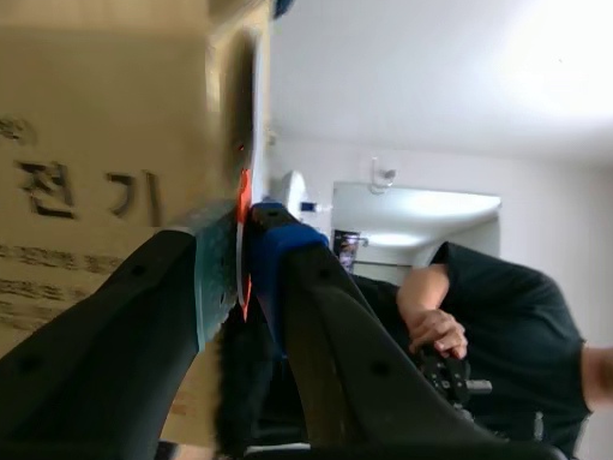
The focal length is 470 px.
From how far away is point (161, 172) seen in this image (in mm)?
131

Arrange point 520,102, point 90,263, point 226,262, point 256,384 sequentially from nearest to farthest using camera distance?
point 226,262 → point 90,263 → point 256,384 → point 520,102

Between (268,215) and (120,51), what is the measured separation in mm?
55

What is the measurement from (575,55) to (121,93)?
66.55 inches

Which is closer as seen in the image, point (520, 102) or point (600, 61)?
point (600, 61)

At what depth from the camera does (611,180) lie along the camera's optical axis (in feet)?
7.459

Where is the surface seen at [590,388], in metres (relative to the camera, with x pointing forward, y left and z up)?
(0.867, -0.510, -0.284)

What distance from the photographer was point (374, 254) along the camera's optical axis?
2881mm

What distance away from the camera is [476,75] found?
164.5 cm

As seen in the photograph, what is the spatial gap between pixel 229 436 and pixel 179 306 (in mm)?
117

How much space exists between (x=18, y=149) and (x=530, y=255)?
247.2 centimetres

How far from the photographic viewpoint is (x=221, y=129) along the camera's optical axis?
0.130m

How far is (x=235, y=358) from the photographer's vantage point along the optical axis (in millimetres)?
166

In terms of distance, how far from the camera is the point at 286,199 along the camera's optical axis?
82.62 inches

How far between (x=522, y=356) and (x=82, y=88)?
2.966 ft

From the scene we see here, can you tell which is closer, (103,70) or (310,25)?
(103,70)

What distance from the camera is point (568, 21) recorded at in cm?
130.8

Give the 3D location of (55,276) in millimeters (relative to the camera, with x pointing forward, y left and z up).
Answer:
(158, 86, -16)

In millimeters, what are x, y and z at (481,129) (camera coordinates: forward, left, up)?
(2066, -770, 445)

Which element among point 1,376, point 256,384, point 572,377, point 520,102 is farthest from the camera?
point 520,102

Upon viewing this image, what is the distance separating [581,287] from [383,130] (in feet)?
3.935

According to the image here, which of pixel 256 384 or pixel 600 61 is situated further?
pixel 600 61

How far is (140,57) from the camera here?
11.3cm
